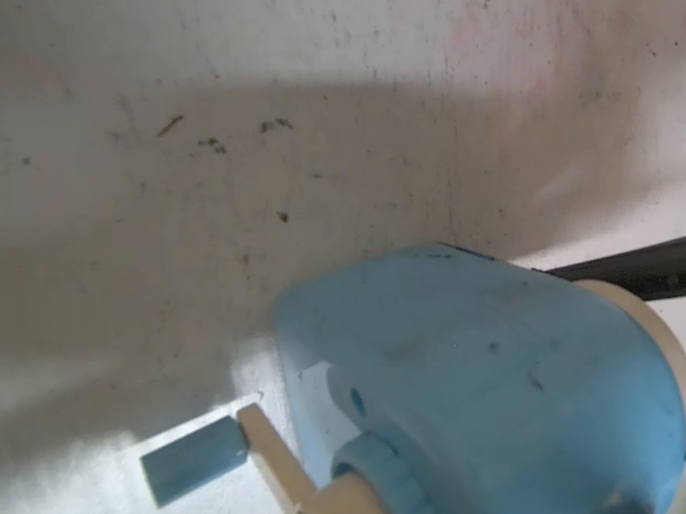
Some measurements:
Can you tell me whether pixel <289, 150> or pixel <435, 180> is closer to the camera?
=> Pixel <289, 150>.
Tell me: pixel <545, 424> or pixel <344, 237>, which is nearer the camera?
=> Pixel <545, 424>.
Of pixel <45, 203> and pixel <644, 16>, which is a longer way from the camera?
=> Pixel <644, 16>.
